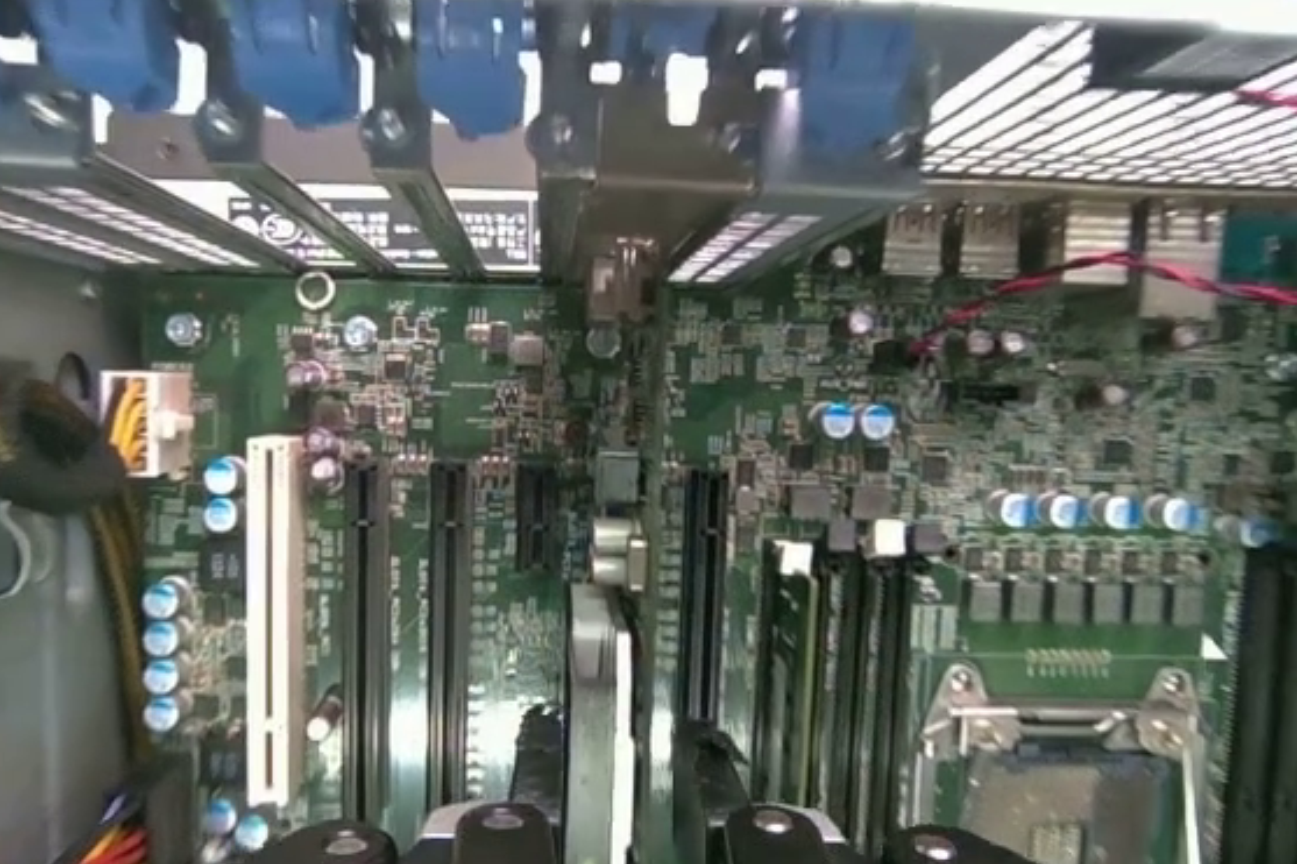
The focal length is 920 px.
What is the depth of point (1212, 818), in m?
0.23
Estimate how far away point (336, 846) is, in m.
0.10
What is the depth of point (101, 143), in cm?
11.2
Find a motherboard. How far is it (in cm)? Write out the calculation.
Pixel: (913, 546)
Endpoints: (149, 658), (1248, 573)
Apparent size = sqrt((1248 - 149)^2 + (658 - 573)^2) = 1102 px
True size ≈ 27.4 cm
Distance from the camera = focal length * true size / apparent size = 920 * 27.4 / 1102 = 22.9 cm
